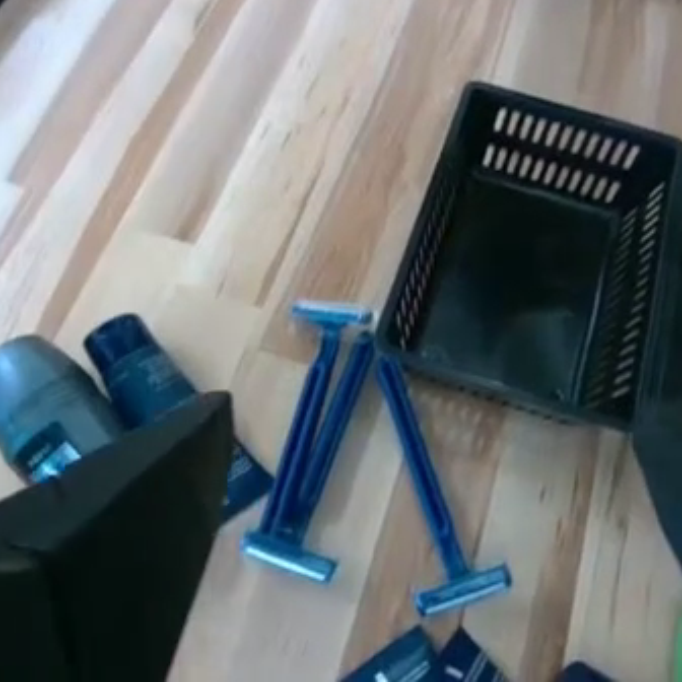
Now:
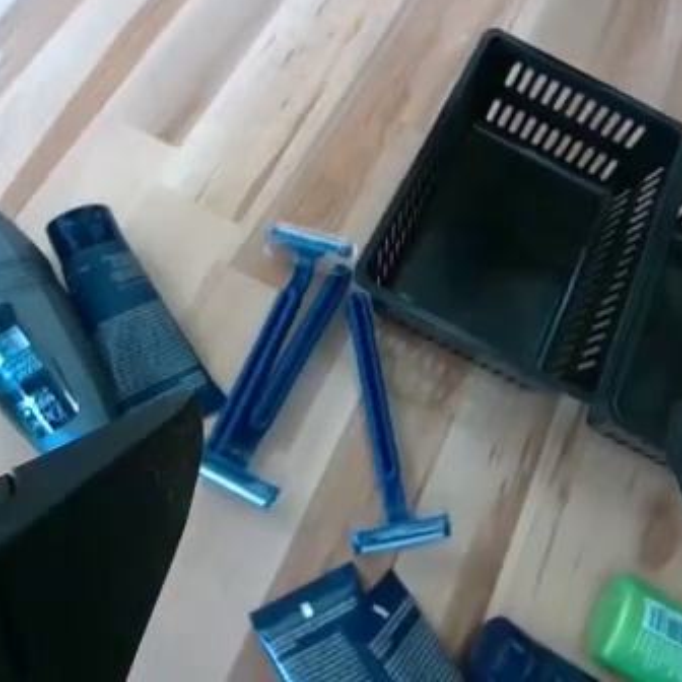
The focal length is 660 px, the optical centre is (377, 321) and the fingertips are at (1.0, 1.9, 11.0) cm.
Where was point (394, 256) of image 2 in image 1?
[414, 315]
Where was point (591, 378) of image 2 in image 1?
[627, 404]
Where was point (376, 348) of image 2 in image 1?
[411, 406]
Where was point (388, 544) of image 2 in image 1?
[452, 602]
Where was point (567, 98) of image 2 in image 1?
[557, 133]
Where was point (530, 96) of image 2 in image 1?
[521, 137]
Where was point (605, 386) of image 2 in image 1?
[641, 410]
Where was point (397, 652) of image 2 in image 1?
out of view
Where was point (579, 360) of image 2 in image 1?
[613, 387]
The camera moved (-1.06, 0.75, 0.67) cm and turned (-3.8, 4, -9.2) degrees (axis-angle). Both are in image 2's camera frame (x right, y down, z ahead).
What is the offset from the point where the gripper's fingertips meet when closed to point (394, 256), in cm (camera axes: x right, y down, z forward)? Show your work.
In image 1: (414, 315)
Lens distortion: small
Corrected for the turn = (414, 315) rotated by (3.8, -4, 9.2) degrees = (372, 274)
Disparity in x = 372 - 394 = -22 px
Pixels from centre = 372 - 377 = -5 px
Depth = (focal length * move right - pixels from centre * move ahead) / disparity = (660 * (-1.06) - (-5) * 0.67) / (-22) = (-699.6 - (-3.35)) / (-22) = -696.25 / (-22) = 31.6 cm
Right of the camera = (x - centre x) * depth / focal length = (394 - 377) * 31.6 / 660 = 0.8 cm
Down from the camera = (y - centre y) * depth / focal length = (256 - 321) * 31.6 / 660 = -3.1 cm
From the fingertips = (right, down, depth) - fingertips = (0.8, -3.1, 31.6) - (1.0, 1.9, 11.0) = (-0.2, -5.0, 20.6) cm
Is that point where the fingertips would close? no
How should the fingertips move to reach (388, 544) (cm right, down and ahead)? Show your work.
In image 1: (452, 602)
Lens distortion: small
Corrected for the turn = (452, 602) rotated by (3.8, -4, 9.2) degrees = (363, 555)
Disparity in x = 363 - 388 = -25 px
Pixels from centre = 363 - 377 = -14 px
Depth = (focal length * move right - pixels from centre * move ahead) / disparity = (660 * (-1.06) - (-14) * 0.67) / (-25) = (-699.6 - (-9.38)) / (-25) = -690.22 / (-25) = 27.6 cm
Right of the camera = (x - centre x) * depth / focal length = (388 - 377) * 27.6 / 660 = 0.5 cm
Down from the camera = (y - centre y) * depth / focal length = (544 - 321) * 27.6 / 660 = 9.3 cm
From the fingertips = (right, down, depth) - fingertips = (0.5, 9.3, 27.6) - (1.0, 1.9, 11.0) = (-0.5, 7.4, 16.6) cm
Is that point where the fingertips would close? no
